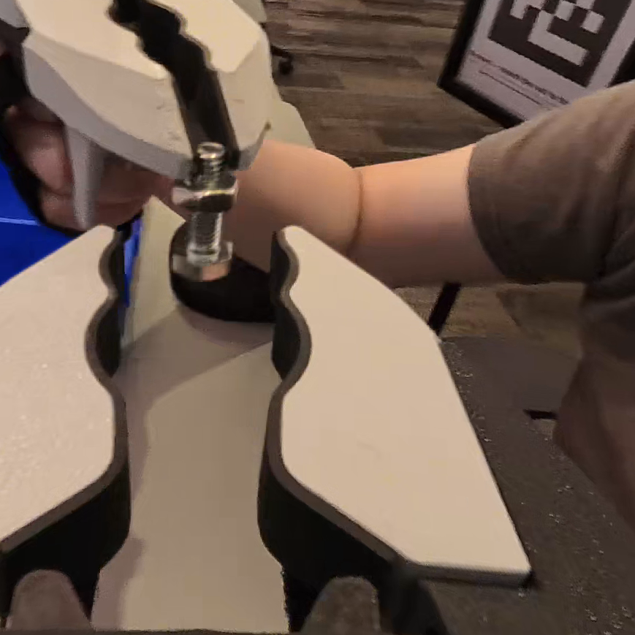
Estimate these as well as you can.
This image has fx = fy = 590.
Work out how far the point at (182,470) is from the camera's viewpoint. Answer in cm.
The depth is 36.6 cm.

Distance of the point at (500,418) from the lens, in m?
I'd estimate 0.088 m.

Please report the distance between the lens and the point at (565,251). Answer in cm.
Roughly 40.4 cm.

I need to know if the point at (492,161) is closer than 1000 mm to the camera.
yes

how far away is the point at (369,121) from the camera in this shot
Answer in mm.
Roughly 2462 mm.

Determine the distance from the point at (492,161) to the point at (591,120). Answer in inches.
About 2.3 in apart.

